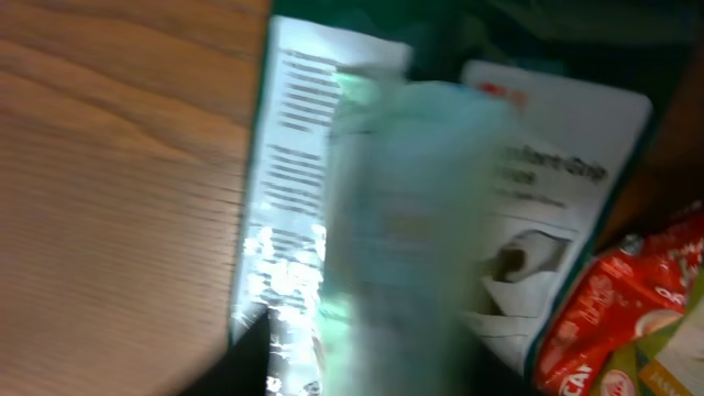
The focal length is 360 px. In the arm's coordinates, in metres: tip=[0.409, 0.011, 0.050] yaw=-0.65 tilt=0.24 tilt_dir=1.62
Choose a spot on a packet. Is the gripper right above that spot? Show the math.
Packet: at (629, 297)
Where the gripper would land: (370, 244)
Offset right in the picture ≈ 0.094 m
Offset up in the picture ≈ -0.008 m
Picture right, in the arm's axes = (cos(yaw), sin(yaw)) = (cos(-0.65), sin(-0.65)) = (0.796, -0.605)
Picture up, in the arm's axes = (-sin(yaw), cos(yaw)) = (0.605, 0.796)
Move = offset right × picture right + offset up × picture up = 0.094 × (0.796, -0.605) + (-0.008) × (0.605, 0.796) = (0.070, -0.063) m
Target = tip + move = (0.409, 0.011) + (0.070, -0.063) = (0.479, -0.052) m
Distance to move = √(0.070² + (-0.063)²) = 0.094 m
Lined up (within 0.02 m)? 0.094 ≥ 0.02, so no
